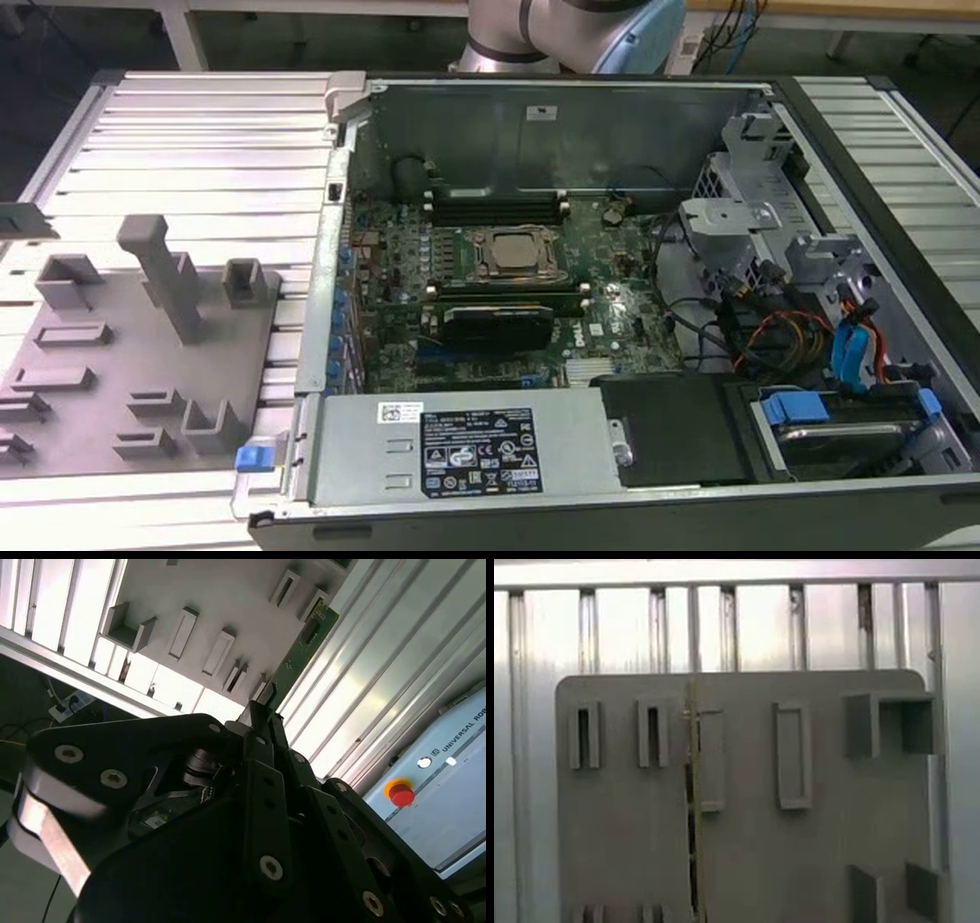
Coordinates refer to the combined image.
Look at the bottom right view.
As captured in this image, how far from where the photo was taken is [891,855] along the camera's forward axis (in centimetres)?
39.5

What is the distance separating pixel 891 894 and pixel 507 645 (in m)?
0.256

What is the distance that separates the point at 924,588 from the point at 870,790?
0.121 meters

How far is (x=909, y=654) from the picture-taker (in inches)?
15.88

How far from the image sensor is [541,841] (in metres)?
0.370

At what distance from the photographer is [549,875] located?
1.218 ft

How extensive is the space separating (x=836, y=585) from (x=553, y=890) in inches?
9.28

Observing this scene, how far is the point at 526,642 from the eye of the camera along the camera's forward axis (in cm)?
36.8

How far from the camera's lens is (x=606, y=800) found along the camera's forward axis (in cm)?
36.8

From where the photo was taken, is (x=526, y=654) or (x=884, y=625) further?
(x=884, y=625)

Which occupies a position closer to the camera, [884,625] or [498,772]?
[498,772]

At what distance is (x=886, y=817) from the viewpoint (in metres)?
0.395

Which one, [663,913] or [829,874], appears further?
[829,874]

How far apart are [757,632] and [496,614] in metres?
0.147

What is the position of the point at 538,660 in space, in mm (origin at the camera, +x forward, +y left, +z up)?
(369, 111, 45)

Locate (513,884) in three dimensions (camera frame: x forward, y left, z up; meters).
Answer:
(0.369, 0.124, -0.080)

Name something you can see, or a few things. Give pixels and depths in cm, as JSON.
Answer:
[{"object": "grey fixture plate", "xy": [816, 872], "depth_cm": 38.8}]

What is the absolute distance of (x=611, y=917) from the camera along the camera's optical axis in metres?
0.369
